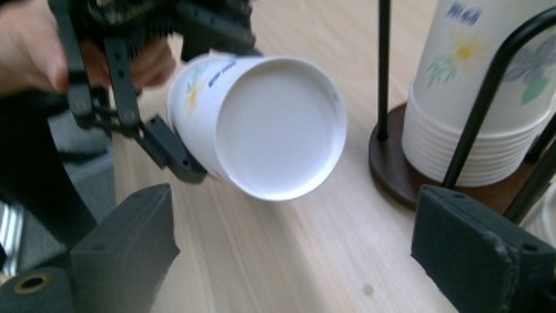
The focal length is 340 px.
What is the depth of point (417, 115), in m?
0.197
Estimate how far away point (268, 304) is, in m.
0.205
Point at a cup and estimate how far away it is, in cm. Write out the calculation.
Pixel: (255, 108)
Edge pixels: (253, 195), (259, 57)
Size in pixels = sqrt((259 - 253)^2 + (195 - 57)^2) = 138 px
Physical size ≈ 4.8 cm
Depth = focal length * physical size / size in pixels = 340 * 4.8 / 138 = 11.8 cm
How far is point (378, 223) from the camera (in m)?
0.219
